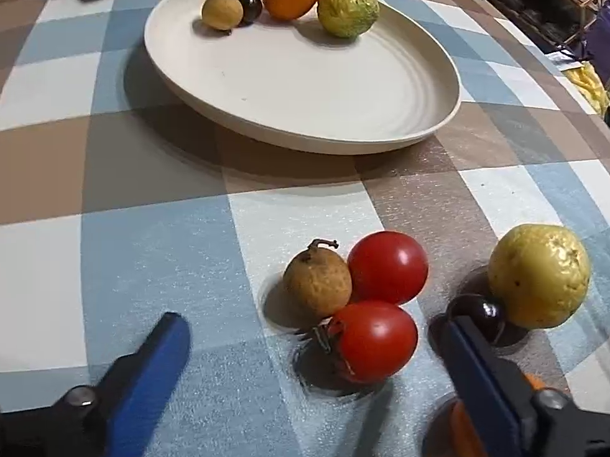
If only the left half of the picture were blacked out, would the yellow fruit seen at (540, 276) be mostly blacked out too?
no
A curtain drawn sideways across the camera's view hides the yellow fruit seen at (540, 276) sooner than the brown fruit seen at (317, 283). Was it drawn from the right or left?
right
